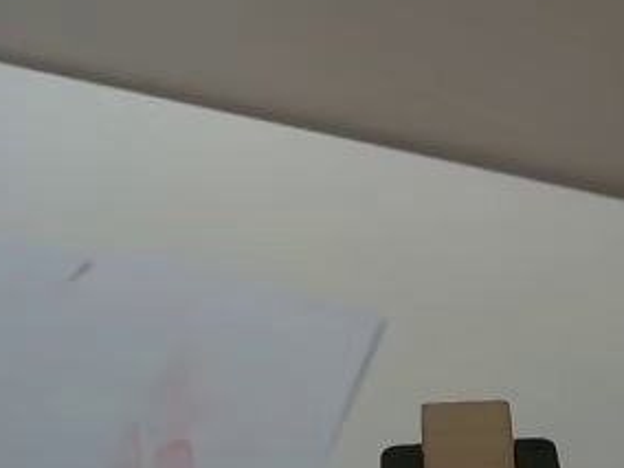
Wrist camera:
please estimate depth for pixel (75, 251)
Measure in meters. About 0.372 m
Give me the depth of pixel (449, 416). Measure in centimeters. About 15.9 cm
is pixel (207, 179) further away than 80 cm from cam Nope
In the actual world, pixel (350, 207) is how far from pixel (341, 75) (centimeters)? About 10.3 cm
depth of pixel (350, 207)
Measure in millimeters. About 389 mm
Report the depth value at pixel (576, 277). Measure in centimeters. About 35.3 cm
